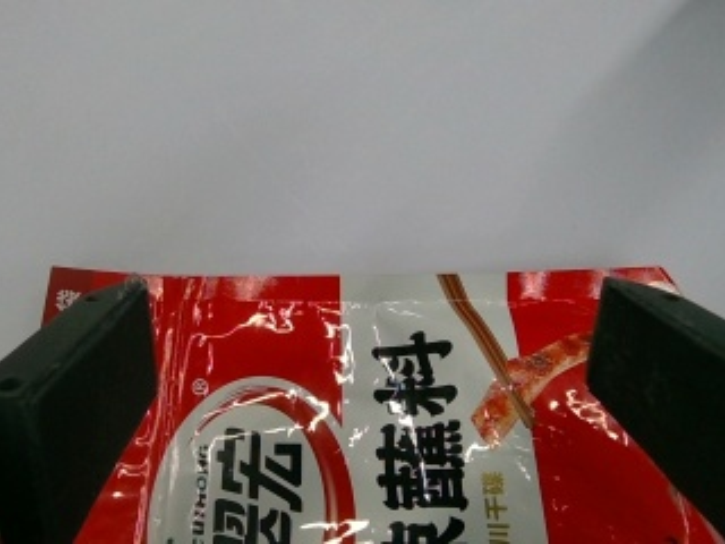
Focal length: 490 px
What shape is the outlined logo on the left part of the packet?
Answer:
an oval
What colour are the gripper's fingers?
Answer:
black
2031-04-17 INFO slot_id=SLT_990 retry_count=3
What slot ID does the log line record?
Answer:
SLT_990
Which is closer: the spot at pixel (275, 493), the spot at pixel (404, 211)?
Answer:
The spot at pixel (275, 493)
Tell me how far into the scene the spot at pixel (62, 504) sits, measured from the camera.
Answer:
63 millimetres
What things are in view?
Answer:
a food packet, two gripper fingers, a plain pale surface
